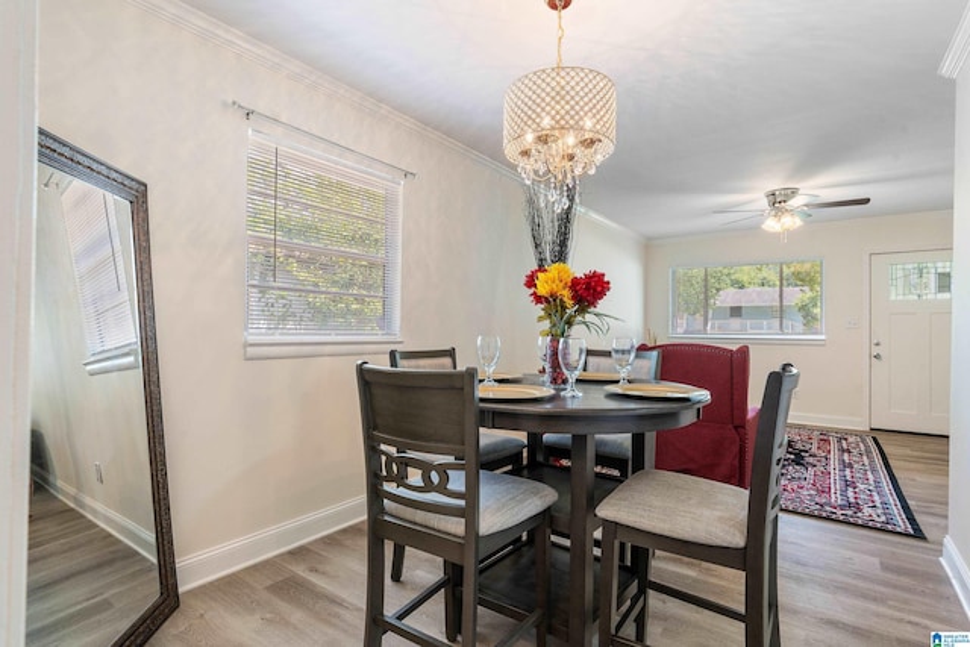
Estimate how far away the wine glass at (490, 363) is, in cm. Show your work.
Opposite edges: (489, 335), (487, 384)
Actual size ≈ 20.0 cm
Size in the image = sqrt((489 - 487)^2 + (384 - 335)^2) = 49 px
Focal length ≈ 490 px
Depth = focal length * actual size / size in the image = 490 * 20.0 / 49 = 200.0 cm
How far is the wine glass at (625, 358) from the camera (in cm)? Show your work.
Opposite edges: (623, 336), (623, 384)
Actual size ≈ 18.8 cm
Size in the image = 384 - 336 = 48 px
Depth = focal length * actual size / size in the image = 490 * 18.8 / 48 = 191.9 cm
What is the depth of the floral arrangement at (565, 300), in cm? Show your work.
Opposite edges: (523, 285), (610, 285)
Actual size ≈ 33.8 cm
Size in the image = 610 - 523 = 87 px
Depth = focal length * actual size / size in the image = 490 * 33.8 / 87 = 190.4 cm
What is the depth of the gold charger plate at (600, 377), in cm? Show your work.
Opposite edges: (577, 377), (619, 378)
Actual size ≈ 20.1 cm
Size in the image = sqrt((619 - 577)^2 + (378 - 377)^2) = 42 px
Depth = focal length * actual size / size in the image = 490 * 20.1 / 42 = 234.5 cm
